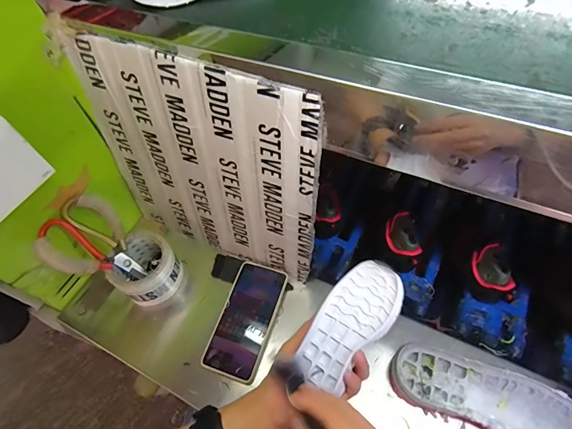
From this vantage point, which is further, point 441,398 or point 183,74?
point 441,398

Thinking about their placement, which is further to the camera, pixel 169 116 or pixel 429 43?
pixel 169 116

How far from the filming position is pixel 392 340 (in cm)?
49.7

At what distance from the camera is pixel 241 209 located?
0.488 meters

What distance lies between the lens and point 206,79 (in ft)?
1.171

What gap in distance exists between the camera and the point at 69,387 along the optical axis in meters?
1.193

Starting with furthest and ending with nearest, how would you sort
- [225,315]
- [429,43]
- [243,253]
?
[243,253]
[225,315]
[429,43]

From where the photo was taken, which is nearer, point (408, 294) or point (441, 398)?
point (441, 398)

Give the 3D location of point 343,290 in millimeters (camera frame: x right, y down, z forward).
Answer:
(66, 88, 399)

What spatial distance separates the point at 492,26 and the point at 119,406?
1.367m

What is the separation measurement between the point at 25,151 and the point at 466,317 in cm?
63.4

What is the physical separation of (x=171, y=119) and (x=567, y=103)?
38.5 cm

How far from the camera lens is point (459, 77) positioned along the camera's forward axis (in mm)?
282

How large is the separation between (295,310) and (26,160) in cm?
40.1

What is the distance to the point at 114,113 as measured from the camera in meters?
0.474

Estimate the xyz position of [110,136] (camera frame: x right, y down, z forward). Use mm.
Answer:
(-259, -115, 510)

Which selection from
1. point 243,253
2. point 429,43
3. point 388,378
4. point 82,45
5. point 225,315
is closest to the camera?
point 429,43

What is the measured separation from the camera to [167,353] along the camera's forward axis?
81.6 cm

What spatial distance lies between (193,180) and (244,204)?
85mm

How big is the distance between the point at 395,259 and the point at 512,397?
24.7cm

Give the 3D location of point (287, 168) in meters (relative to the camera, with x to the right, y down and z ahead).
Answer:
(0.001, -0.052, 0.388)

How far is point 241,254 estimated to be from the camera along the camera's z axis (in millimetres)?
588

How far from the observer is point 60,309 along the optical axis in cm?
56.3
